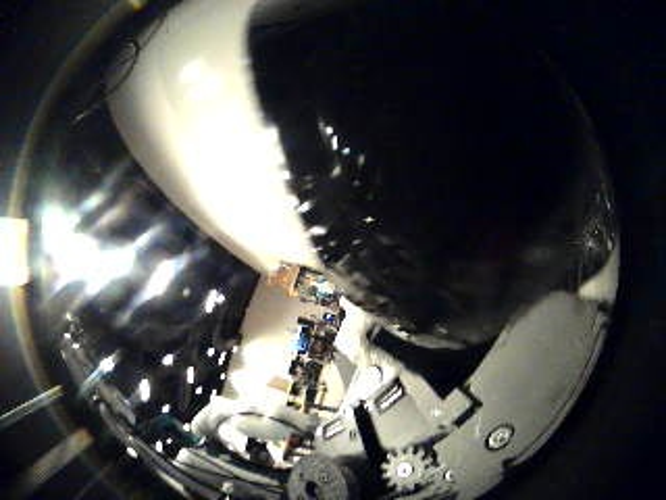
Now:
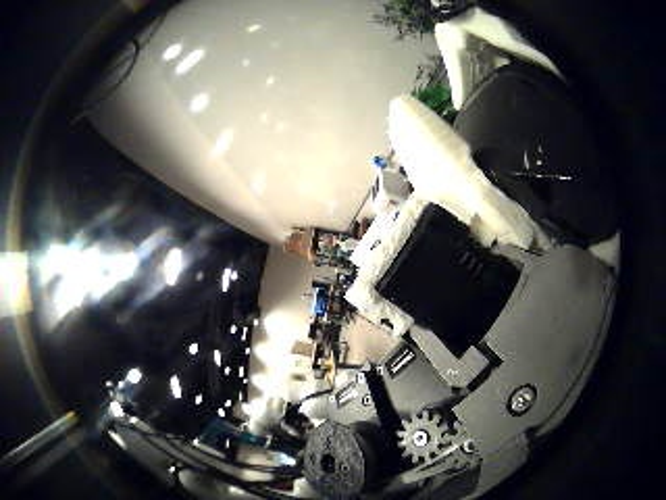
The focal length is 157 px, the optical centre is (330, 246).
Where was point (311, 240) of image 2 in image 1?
[294, 277]
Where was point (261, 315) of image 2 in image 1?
[241, 343]
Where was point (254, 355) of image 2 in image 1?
[229, 381]
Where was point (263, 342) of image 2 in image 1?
[239, 370]
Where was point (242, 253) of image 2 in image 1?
[230, 277]
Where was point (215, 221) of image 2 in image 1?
[208, 241]
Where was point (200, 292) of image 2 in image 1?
[184, 308]
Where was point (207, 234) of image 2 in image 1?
[199, 252]
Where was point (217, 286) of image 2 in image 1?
[202, 305]
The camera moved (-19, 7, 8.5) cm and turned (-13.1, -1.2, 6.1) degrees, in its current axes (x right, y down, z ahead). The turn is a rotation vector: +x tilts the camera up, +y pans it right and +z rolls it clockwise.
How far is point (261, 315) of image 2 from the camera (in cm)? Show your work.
In image 1: (241, 343)
Lens distortion: too large to triangulate
Depth ≈ 571.5 cm
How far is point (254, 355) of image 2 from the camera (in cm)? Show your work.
In image 1: (229, 381)
Lens distortion: too large to triangulate
Depth ≈ 509.3 cm
